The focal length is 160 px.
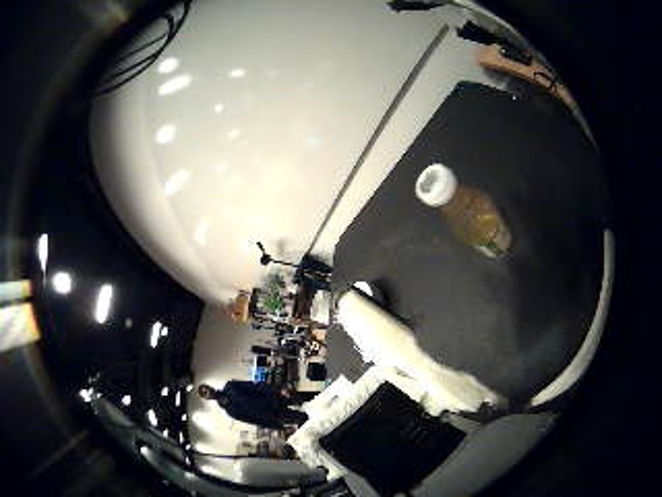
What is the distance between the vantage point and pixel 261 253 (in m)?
1.481

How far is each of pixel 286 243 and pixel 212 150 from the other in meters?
0.870

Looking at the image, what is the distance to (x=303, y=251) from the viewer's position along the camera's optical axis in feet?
4.463

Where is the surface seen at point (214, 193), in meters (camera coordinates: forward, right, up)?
(0.924, -0.803, 0.358)

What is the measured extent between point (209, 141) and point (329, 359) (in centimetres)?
131.1

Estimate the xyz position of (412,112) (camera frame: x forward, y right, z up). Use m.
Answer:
(0.451, 0.330, 0.518)

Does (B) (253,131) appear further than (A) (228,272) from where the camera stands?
No

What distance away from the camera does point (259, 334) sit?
5.167 m

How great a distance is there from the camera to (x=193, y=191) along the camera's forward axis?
91.6 centimetres

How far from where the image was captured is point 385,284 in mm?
499

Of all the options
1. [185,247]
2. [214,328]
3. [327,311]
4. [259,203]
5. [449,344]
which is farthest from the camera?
[214,328]

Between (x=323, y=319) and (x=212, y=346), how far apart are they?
6186 millimetres

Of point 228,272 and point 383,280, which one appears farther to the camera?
point 228,272

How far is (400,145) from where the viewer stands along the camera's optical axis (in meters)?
0.581

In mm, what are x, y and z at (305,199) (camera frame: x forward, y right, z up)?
(913, -139, 267)

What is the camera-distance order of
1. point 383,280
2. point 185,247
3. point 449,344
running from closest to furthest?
point 449,344
point 383,280
point 185,247

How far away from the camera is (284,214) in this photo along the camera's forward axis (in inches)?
40.43

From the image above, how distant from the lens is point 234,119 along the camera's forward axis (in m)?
0.531

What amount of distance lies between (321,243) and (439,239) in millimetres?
950

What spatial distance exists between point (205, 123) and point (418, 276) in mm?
1126

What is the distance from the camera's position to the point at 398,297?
0.426m

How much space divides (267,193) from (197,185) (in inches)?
22.67

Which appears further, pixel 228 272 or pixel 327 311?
pixel 228 272
